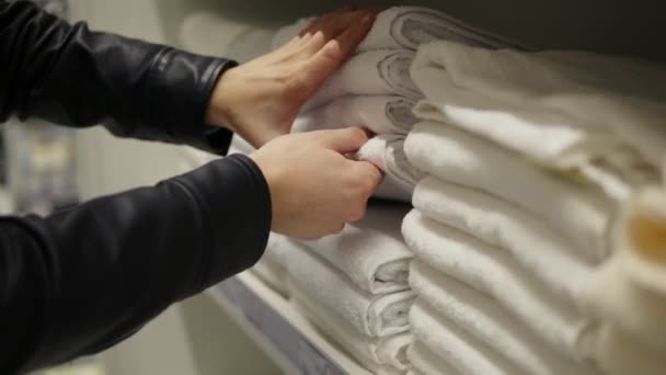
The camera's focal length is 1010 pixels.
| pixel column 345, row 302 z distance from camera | 104.8 cm |
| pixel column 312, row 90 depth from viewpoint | 114.4 cm |
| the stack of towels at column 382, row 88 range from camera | 105.7 cm |
